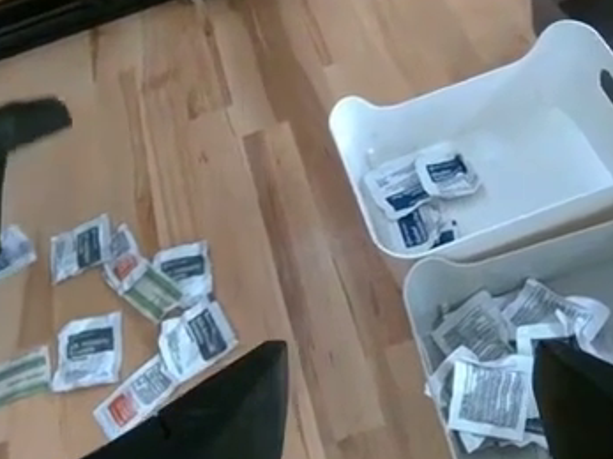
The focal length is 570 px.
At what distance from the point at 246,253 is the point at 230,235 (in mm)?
23

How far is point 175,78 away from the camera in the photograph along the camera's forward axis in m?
0.577

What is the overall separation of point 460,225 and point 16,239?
1.238ft

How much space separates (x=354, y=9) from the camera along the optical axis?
567mm

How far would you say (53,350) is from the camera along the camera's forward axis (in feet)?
1.487

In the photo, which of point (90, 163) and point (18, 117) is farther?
point (90, 163)

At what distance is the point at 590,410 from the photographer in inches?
3.10

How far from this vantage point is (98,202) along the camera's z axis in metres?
0.520

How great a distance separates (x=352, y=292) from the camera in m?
0.417

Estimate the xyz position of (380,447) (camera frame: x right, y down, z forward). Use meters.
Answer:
(0.048, 0.140, 0.357)

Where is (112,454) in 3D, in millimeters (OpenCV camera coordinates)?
(-22, 25, 65)

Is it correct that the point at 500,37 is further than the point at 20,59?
No

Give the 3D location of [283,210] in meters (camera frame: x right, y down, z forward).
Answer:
(-0.017, -0.014, 0.468)

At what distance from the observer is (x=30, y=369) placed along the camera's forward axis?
0.448 meters

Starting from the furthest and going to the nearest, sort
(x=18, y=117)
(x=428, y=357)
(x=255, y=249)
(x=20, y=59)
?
(x=20, y=59) > (x=255, y=249) > (x=18, y=117) > (x=428, y=357)

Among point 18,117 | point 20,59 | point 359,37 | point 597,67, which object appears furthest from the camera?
point 20,59

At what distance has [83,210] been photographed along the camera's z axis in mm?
519

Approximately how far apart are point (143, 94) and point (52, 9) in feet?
0.583

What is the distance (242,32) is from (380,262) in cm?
29.8

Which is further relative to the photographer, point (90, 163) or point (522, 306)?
point (90, 163)

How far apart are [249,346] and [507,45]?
34.2 centimetres

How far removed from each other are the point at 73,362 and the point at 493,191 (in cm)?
34.0

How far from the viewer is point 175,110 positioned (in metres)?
0.555
